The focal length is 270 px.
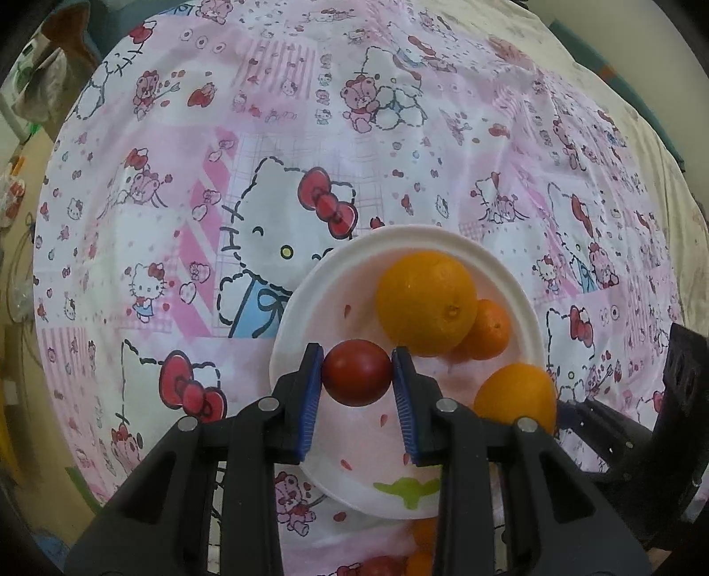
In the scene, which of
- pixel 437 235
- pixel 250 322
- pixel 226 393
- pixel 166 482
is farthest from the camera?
pixel 437 235

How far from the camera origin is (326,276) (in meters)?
0.161

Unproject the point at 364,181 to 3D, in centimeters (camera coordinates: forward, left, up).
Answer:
(20.3, -0.7, 8.0)

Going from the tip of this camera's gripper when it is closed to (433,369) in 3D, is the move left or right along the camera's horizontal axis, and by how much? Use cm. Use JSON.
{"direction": "right", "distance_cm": 5.5}

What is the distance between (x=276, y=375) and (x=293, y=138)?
182 millimetres

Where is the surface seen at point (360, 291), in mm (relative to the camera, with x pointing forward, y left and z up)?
(176, -3, -5)

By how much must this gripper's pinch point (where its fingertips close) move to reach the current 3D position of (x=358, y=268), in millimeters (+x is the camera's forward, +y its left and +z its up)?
(41, -2, 45)

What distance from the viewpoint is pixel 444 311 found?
140mm

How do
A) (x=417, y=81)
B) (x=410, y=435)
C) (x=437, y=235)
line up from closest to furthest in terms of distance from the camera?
(x=410, y=435) < (x=437, y=235) < (x=417, y=81)

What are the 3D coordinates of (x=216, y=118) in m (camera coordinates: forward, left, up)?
(0.178, 0.119, 0.141)

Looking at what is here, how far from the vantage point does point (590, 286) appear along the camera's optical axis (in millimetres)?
225

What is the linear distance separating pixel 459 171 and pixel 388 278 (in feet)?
0.487

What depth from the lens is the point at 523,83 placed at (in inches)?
11.22

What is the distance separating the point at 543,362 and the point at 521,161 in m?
0.232

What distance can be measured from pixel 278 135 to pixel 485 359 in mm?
236

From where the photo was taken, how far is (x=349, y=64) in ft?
0.763

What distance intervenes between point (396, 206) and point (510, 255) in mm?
115

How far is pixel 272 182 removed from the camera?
185mm

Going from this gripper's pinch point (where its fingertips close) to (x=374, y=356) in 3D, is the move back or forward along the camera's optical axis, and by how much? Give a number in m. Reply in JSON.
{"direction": "back", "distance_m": 0.021}

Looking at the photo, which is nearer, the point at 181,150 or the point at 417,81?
the point at 181,150

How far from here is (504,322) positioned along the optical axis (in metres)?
0.166

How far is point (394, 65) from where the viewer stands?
0.226 m

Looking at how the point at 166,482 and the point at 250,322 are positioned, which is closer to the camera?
the point at 166,482

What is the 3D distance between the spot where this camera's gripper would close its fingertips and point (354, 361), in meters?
0.025

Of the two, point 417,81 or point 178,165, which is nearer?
point 178,165

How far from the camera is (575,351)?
194 mm

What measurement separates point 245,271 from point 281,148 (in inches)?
4.19
